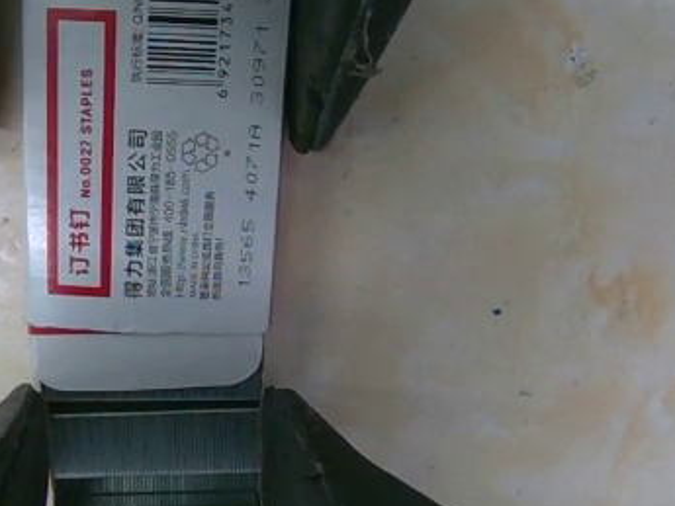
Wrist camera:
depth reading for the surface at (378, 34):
11.1 cm.
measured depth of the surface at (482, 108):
14.3 cm.
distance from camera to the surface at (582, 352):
15.7 cm.
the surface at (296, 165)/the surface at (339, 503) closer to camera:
The surface at (339, 503).
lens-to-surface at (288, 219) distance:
14.3 cm.
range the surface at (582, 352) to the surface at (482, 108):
4.7 cm.
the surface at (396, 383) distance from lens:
15.3 cm.
